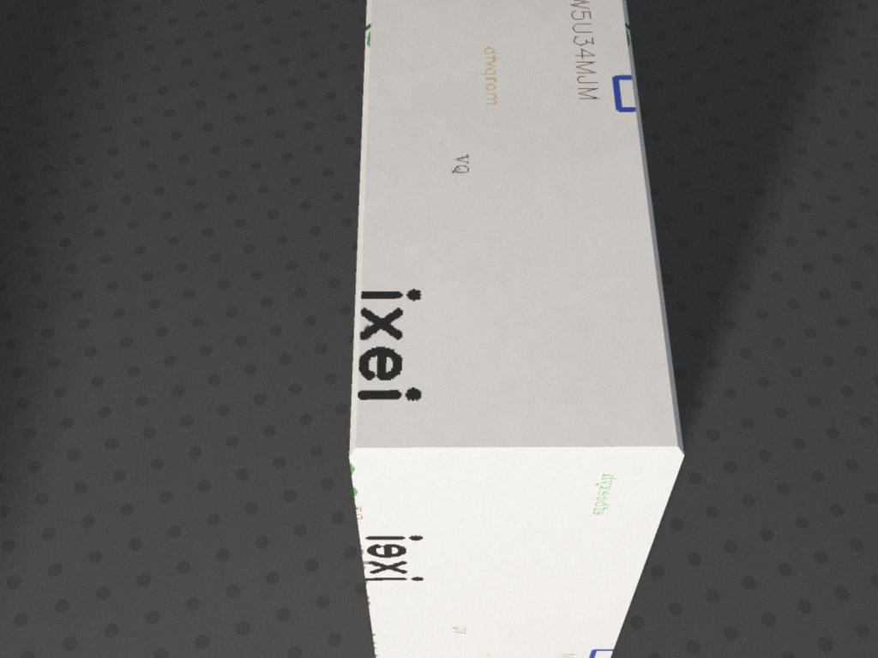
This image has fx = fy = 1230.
| closest between the point at (529, 643) and the point at (834, 385) | The point at (529, 643) |
| viewer distance to the point at (569, 307) | 16 cm |
| the point at (569, 307) to the point at (666, 243) dist | 22 cm |
| depth reading for the point at (666, 243) | 38 cm |
